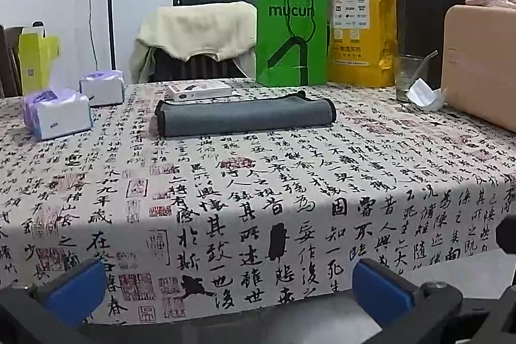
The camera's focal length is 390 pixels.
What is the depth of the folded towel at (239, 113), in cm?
63.2
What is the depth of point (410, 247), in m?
0.42
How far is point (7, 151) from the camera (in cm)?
54.2
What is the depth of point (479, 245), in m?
0.44
